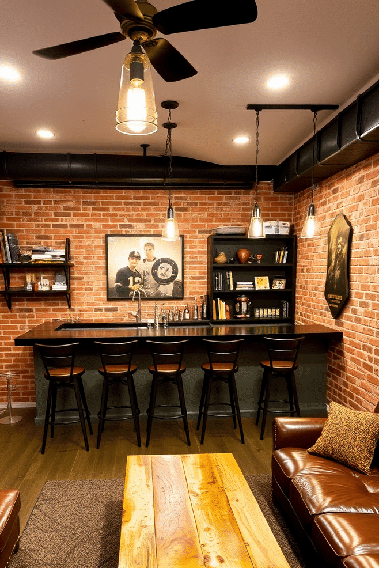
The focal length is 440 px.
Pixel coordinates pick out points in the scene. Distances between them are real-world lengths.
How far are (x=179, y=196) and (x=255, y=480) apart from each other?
12.4 ft

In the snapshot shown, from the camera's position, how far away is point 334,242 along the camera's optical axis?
455 cm

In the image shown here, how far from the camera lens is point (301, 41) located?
2.58 meters

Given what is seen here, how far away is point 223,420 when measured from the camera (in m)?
4.54

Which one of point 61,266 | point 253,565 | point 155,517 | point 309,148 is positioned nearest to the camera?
point 253,565

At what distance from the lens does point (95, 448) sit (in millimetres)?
3801

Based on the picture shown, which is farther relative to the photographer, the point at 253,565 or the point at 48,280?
the point at 48,280

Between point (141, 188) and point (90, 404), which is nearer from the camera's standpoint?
point (90, 404)

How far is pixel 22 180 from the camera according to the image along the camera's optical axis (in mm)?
5398

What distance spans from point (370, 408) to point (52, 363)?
2.79 m

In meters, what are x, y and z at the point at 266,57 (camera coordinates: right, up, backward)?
(0.45, 1.31, -2.77)

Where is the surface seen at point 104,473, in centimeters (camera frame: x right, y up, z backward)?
(-67, -150, -330)

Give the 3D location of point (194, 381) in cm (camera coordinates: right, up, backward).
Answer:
(6, -104, -455)

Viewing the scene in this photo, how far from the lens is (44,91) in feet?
10.7

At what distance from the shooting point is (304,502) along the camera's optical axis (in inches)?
87.5

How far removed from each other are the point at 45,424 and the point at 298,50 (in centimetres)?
336

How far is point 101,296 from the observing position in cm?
567

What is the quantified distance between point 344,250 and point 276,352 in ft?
3.80

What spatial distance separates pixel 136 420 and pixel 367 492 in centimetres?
217

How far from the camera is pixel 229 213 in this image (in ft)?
19.5

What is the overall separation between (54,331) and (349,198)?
3165 millimetres

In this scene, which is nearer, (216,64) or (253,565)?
(253,565)

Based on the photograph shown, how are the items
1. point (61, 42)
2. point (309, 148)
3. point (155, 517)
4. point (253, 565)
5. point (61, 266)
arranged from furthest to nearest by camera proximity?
point (61, 266) → point (309, 148) → point (61, 42) → point (155, 517) → point (253, 565)
